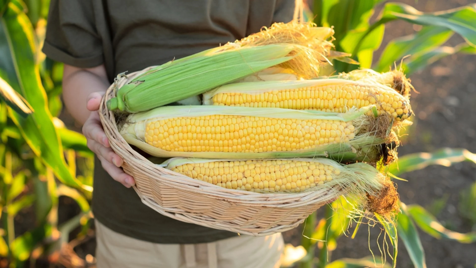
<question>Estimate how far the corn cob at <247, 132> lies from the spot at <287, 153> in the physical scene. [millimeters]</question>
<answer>The distance is about 42 mm.</answer>
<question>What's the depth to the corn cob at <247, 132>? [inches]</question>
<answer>Maybe 19.3 in.</answer>
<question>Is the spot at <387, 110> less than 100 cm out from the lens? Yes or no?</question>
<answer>Yes.</answer>
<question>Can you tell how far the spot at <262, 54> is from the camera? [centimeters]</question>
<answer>Roughly 52.3 cm from the viewpoint.</answer>
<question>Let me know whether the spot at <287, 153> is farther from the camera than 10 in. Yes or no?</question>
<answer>Yes.</answer>
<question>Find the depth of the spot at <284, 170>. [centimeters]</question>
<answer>49.0 cm.</answer>
